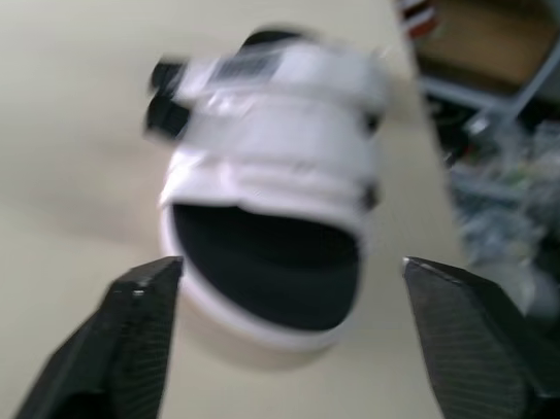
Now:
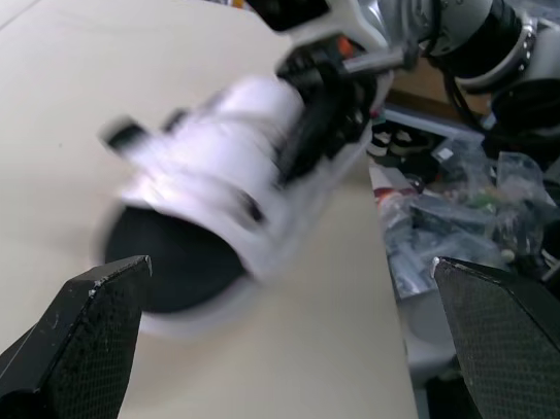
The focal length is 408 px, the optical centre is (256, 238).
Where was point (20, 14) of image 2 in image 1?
out of view
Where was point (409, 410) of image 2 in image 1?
hidden
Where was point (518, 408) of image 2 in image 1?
on the gripper
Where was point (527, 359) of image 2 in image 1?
on the gripper
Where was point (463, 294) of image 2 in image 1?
on the gripper
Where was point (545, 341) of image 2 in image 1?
on the gripper
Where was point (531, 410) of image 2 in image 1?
on the gripper
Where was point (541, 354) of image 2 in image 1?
on the gripper
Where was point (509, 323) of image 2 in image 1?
on the gripper
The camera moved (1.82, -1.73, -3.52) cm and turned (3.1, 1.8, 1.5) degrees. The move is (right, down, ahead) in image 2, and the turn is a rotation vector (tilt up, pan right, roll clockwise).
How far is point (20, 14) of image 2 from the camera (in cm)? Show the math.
Match in image 1: out of view, so can't triangulate
Depth by eye ~ 43.2 cm
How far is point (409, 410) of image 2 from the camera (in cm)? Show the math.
Match in image 1: hidden, so can't triangulate
Depth by eye ~ 22.4 cm
